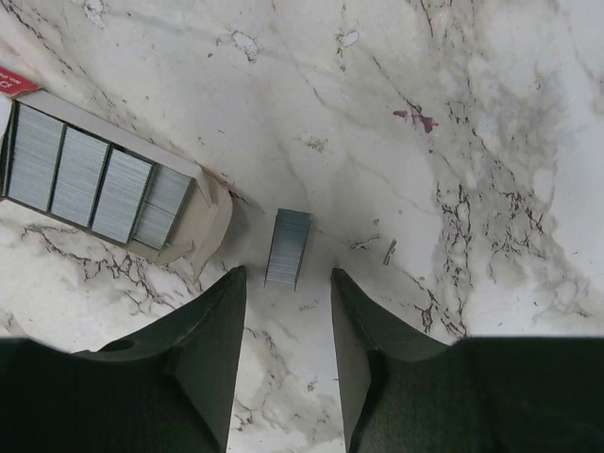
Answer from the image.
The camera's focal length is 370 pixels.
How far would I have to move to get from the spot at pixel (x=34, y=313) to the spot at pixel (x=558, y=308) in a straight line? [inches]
roughly 9.2 in
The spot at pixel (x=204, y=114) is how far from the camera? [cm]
roughly 12.1 cm
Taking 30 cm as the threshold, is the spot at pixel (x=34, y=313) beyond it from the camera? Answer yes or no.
no
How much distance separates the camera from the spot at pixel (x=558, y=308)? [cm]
roughly 15.9 cm
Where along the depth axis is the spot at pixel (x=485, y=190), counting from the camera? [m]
roughly 0.132 m
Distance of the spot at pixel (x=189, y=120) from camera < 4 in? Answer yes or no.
no
